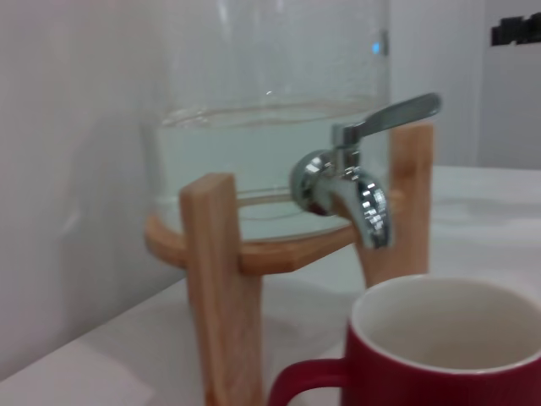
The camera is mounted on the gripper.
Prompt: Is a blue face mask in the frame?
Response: no

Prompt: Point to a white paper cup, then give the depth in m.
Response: I don't see the white paper cup anywhere in the frame.

Prompt: how far away is point column 107, row 316 from the camera in this shot
A rough figure will do. Tell me briefly.
Response: Maybe 0.42 m.

Prompt: Where in the image can you see a faucet?
Response: column 355, row 181

